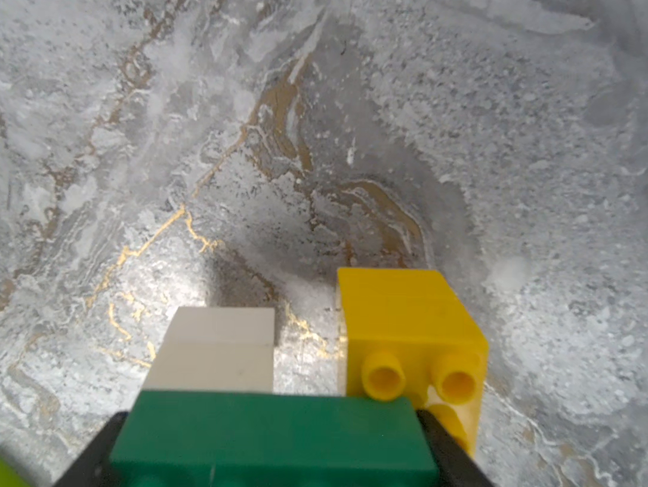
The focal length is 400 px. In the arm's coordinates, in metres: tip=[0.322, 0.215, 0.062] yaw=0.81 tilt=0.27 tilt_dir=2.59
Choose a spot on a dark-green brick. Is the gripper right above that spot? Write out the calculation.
Dark-green brick: pixel (272, 452)
Going straight down, the gripper lands at: (286, 323)
Gap right in the image ≈ 0.000 m
Gap up in the image ≈ 0.013 m (as if seen from straight overhead; perspective puts the point's pixel below the landing spot)
Image right, in the arm's axes = (cos(yaw), sin(yaw)) = (cos(0.81), sin(0.81)) = (0.689, 0.724)
Image up, in the arm's axes = (-sin(yaw), cos(yaw)) = (-0.724, 0.689)
Move = gap right × image right + gap up × image up = 0.000 × (0.689, 0.724) + 0.013 × (-0.724, 0.689) = (-0.009, 0.009) m
New position = tip + move = (0.322, 0.215) + (-0.009, 0.009) = (0.313, 0.224) m
Length of the move = √((-0.009)² + 0.009²) = 0.013 m
Lined up (within 0.02 m)? 0.013 < 0.02, so yes
